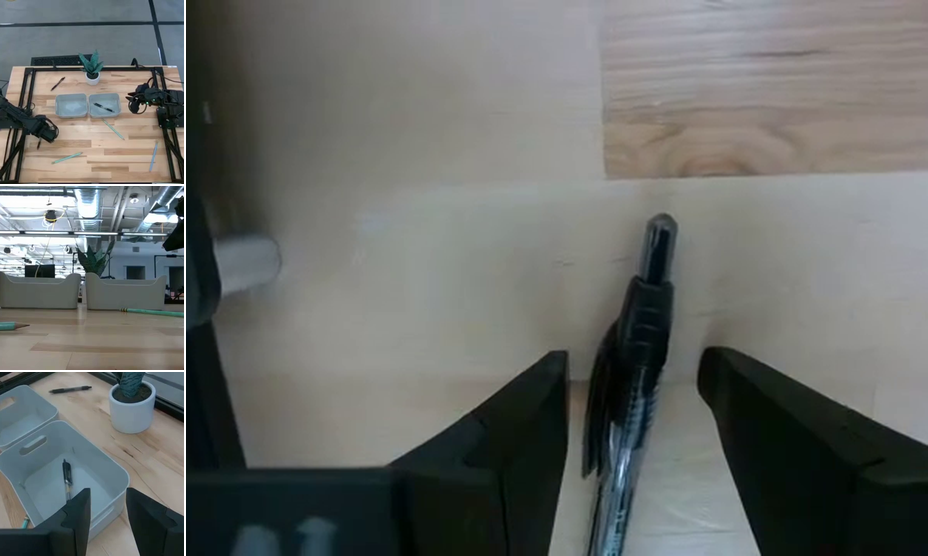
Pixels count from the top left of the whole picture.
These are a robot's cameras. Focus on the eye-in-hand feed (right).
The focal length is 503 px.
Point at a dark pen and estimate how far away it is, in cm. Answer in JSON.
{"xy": [625, 403], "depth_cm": 10.3}
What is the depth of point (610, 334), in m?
0.106
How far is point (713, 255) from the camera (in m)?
0.103
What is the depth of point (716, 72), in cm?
9.3
